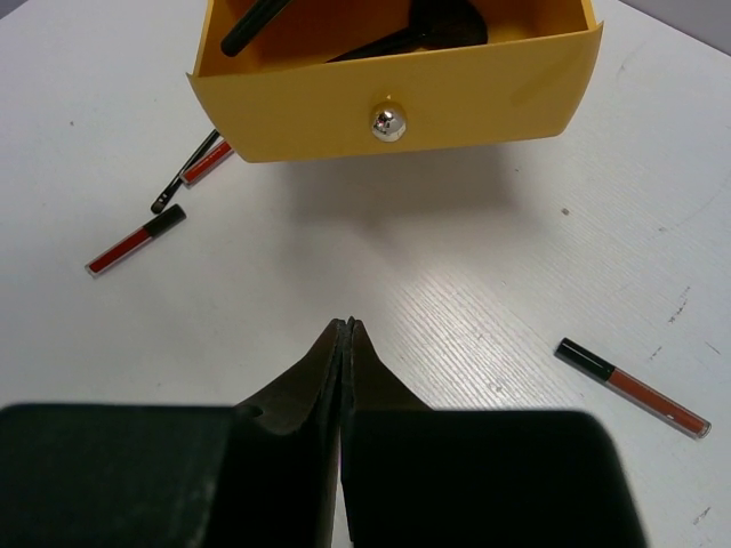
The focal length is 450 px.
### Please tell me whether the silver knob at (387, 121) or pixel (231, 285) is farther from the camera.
pixel (231, 285)

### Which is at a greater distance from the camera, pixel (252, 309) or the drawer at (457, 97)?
pixel (252, 309)

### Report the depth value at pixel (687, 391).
30.7 cm

